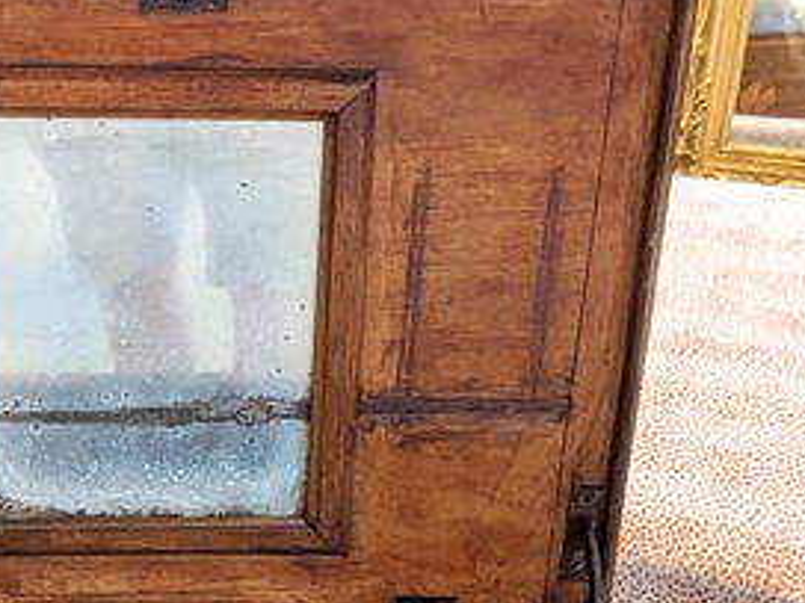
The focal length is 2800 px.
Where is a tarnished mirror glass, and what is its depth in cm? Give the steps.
Position in the image: (146, 314)
Endpoints: (146, 515), (149, 119)
Apparent span = sqrt((149 - 146)^2 + (515 - 119)^2) = 396 px
True span: about 21.9 cm
Distance from the camera = focal length * true span / apparent span = 2800 * 21.9 / 396 = 154.8 cm
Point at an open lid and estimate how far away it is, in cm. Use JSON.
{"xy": [146, 276], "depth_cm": 153.6}
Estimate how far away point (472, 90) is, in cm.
147.9
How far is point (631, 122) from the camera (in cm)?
148.6
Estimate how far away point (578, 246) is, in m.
1.521
